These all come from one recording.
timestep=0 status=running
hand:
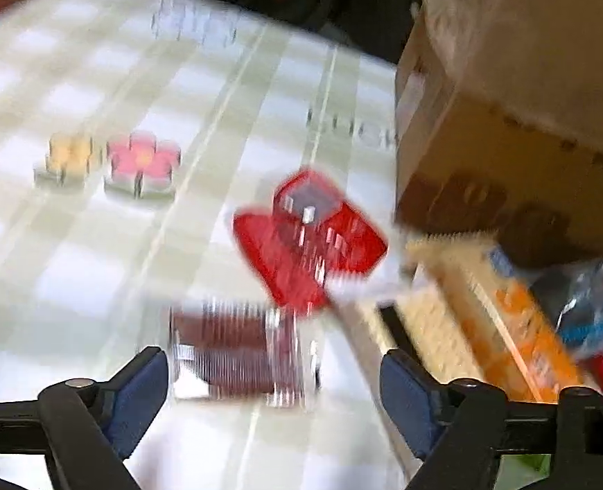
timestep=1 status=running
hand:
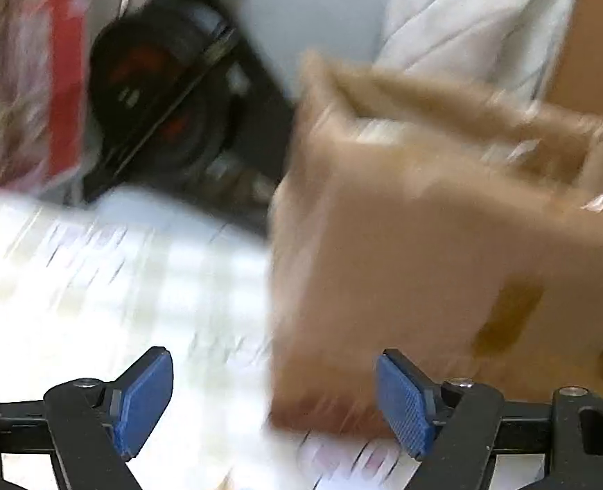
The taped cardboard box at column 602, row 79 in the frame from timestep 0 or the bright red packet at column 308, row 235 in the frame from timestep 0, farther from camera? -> The bright red packet
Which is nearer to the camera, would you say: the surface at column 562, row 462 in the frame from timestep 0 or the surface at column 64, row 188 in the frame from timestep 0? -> The surface at column 562, row 462 in the frame from timestep 0
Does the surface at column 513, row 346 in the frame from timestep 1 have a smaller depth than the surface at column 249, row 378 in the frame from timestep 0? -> No
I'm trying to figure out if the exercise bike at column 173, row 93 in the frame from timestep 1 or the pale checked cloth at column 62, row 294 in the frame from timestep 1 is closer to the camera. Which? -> The pale checked cloth
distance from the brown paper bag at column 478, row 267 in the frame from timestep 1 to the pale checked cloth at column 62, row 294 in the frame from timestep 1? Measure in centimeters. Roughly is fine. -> Around 35 cm
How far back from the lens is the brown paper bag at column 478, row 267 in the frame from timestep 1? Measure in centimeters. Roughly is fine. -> Around 25 cm
